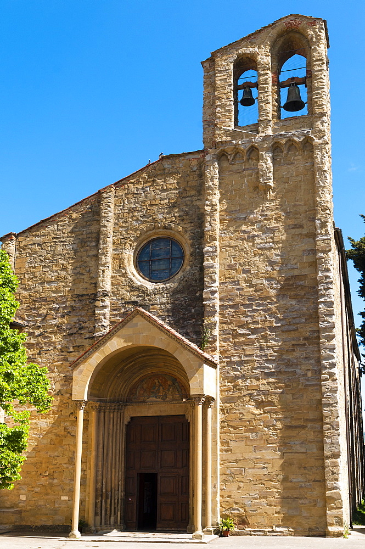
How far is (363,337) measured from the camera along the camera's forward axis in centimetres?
2536

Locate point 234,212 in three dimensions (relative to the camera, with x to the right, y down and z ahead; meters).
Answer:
(1.43, -1.71, 16.16)

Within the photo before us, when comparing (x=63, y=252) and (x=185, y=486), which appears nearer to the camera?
(x=185, y=486)

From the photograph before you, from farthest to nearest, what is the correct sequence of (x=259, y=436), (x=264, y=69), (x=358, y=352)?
(x=358, y=352)
(x=264, y=69)
(x=259, y=436)

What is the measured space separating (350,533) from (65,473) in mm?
7464

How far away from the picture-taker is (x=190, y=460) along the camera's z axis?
14.7 metres

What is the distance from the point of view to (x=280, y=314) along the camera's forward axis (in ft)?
48.8

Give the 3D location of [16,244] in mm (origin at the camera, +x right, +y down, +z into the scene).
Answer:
(-5277, -952, 18547)

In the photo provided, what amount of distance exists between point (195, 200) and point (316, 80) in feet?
15.5

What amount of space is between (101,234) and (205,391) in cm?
605

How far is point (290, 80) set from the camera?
17.0 m

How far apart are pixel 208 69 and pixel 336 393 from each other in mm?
10223

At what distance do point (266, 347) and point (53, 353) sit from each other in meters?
6.30

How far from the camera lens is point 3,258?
1460cm

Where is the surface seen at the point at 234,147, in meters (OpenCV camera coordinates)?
(1.48, -3.59, 16.53)

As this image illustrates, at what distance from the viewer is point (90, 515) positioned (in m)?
14.6

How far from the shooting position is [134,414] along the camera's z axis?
15.9m

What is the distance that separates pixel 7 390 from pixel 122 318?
447 centimetres

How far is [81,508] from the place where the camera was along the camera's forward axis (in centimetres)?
1518

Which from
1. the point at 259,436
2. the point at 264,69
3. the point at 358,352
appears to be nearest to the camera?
the point at 259,436

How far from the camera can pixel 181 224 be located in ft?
55.0
